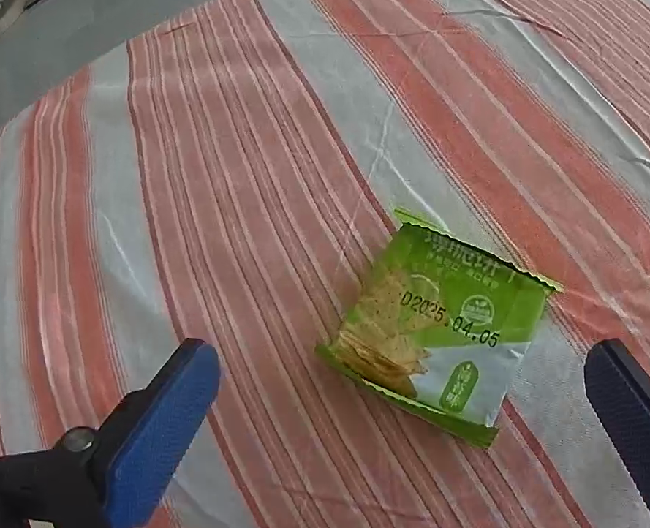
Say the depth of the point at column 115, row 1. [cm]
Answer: The depth is 133.1 cm.
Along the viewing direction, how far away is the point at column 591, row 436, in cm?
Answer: 10.8 cm from the camera.
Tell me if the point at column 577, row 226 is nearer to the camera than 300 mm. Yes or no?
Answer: yes
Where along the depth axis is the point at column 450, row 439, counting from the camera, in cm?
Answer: Close to 11.9 cm.
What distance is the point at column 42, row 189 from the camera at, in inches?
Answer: Its depth is about 7.8 in.
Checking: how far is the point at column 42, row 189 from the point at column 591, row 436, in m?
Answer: It's about 0.256 m.
